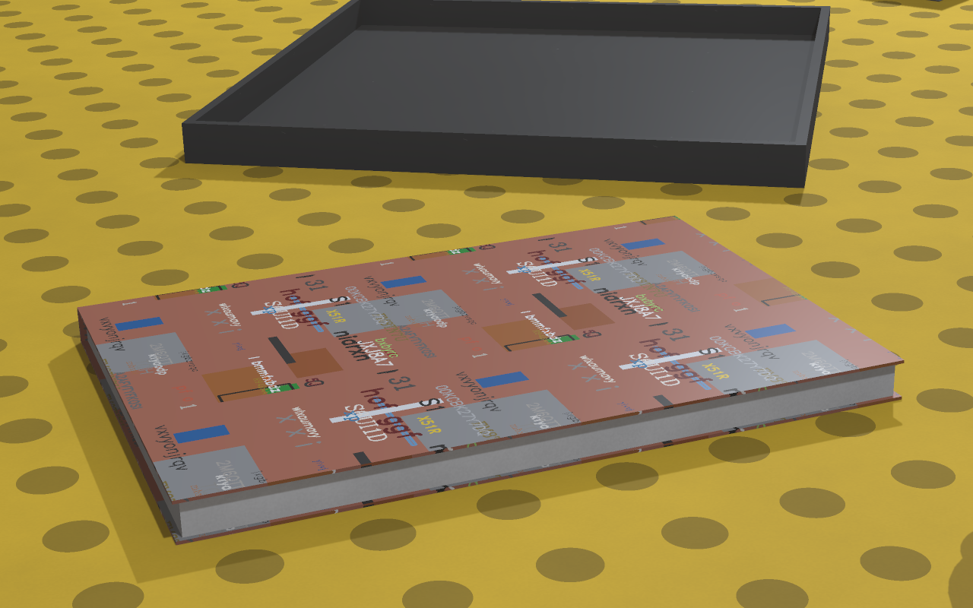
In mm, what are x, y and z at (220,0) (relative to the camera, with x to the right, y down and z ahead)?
(-164, -187, 1094)

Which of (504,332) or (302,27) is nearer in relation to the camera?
(504,332)

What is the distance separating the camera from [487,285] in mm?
584

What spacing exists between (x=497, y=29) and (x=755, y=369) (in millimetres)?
507

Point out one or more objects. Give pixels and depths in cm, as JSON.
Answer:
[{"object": "book", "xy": [461, 371], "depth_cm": 51.9}]

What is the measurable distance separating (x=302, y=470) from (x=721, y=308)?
0.16 metres

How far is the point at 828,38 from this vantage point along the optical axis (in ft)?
3.14

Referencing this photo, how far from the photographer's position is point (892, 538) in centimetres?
44.5

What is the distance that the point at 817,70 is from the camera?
82.0 cm

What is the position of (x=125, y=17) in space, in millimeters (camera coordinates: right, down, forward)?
(-214, -170, 1053)

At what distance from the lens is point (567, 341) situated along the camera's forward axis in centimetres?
53.8

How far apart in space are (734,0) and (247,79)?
352 mm

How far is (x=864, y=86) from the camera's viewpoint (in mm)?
861

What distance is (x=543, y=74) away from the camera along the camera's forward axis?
88.7 centimetres

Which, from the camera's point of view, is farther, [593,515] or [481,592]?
[593,515]

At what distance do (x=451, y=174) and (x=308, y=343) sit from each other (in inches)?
8.53

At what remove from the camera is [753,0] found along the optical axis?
41.52 inches

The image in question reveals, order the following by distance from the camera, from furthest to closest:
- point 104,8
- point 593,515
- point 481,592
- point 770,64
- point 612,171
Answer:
point 104,8 → point 770,64 → point 612,171 → point 593,515 → point 481,592
